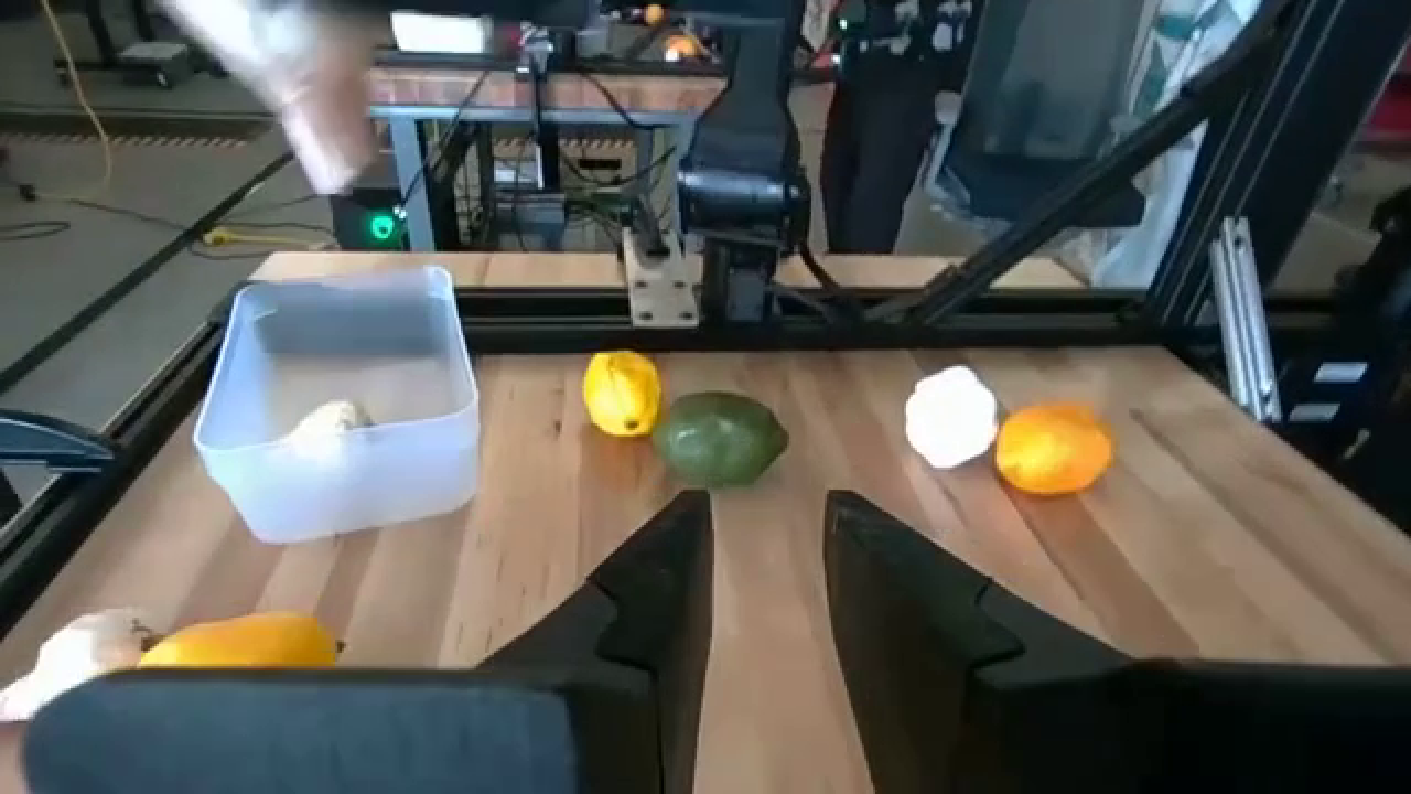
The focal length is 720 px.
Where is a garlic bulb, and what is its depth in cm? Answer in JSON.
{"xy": [953, 409], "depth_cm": 42.4}
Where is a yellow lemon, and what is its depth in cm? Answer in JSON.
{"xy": [620, 378], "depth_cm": 43.0}
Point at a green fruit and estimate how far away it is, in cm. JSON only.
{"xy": [722, 437], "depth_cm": 39.4}
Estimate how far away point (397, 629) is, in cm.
32.2
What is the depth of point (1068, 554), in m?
0.386
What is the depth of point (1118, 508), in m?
0.420
